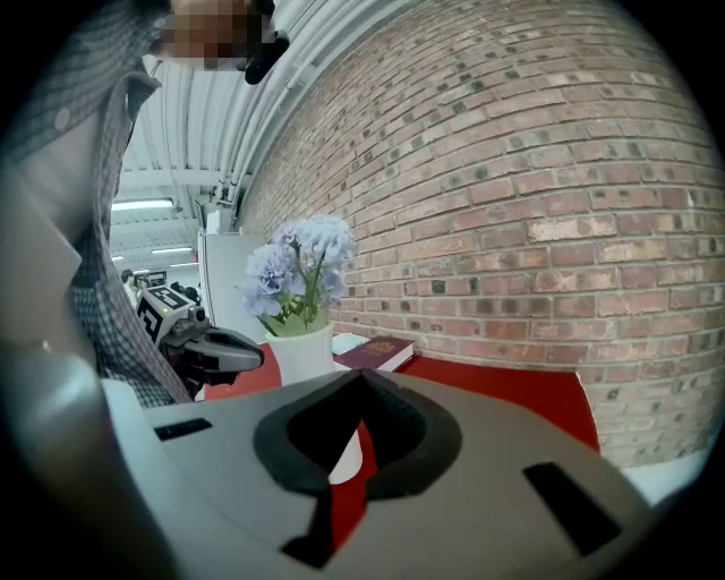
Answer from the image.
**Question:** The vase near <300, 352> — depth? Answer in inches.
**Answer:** 6.5 in

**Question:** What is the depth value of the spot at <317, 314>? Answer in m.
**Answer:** 0.172 m

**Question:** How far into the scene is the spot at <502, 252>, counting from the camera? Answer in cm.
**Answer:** 34.4 cm

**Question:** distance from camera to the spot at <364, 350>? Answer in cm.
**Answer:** 51.1 cm

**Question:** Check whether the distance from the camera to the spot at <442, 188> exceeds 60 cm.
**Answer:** Nope

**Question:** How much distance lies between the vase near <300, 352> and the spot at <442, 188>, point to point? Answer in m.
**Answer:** 0.521 m

